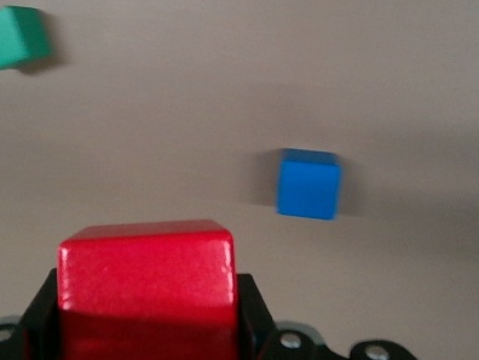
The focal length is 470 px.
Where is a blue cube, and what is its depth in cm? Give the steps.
Pixel: (307, 184)
Edge pixels: (305, 217), (312, 151)
Size in pixels = √((312 - 305)² + (217 - 151)²) = 66 px
True size ≈ 5.8 cm
Depth = focal length · true size / size in pixels = 470 · 5.8 / 66 = 41.3 cm
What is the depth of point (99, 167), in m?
0.491
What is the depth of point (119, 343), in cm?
13.4
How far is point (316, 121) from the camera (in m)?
0.435
